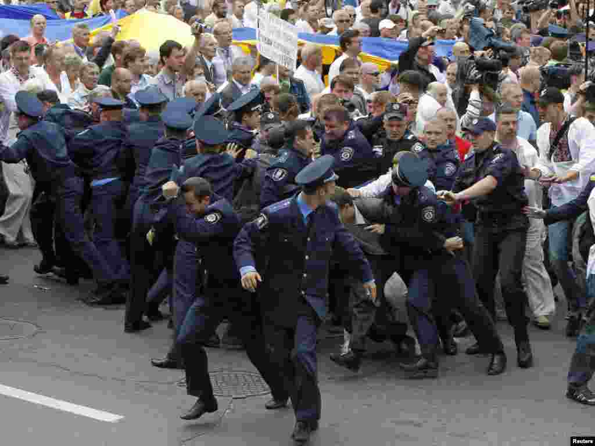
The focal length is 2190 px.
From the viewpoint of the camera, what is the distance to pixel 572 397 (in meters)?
16.3

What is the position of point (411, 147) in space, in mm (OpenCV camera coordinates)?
(1009, -665, 19359)

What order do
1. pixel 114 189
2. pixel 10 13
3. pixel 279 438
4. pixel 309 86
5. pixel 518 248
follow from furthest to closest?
1. pixel 10 13
2. pixel 309 86
3. pixel 114 189
4. pixel 518 248
5. pixel 279 438

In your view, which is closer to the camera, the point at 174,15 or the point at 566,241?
the point at 566,241

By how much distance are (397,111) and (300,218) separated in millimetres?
4563

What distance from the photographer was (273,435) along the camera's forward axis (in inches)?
592

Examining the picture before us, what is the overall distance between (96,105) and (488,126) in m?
5.46

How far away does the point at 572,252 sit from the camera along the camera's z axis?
20.2m

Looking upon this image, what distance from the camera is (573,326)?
2008 cm

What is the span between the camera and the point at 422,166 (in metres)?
17.1

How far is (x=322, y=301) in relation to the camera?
15.2m

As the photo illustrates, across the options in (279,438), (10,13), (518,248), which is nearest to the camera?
(279,438)

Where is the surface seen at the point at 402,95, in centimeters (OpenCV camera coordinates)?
(101, -123, 2109)

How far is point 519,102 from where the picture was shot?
22.7 metres

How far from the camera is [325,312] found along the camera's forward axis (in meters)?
15.3

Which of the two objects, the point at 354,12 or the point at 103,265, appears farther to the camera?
the point at 354,12

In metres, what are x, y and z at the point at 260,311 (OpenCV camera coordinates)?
(-0.26, 0.63, 15.49)

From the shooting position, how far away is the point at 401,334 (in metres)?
18.7

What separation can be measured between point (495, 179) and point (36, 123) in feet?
18.6

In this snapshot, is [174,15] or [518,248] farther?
[174,15]

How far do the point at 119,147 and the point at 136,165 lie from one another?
0.35 metres

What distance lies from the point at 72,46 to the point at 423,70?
4.92m

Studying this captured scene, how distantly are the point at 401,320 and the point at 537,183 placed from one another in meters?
1.88
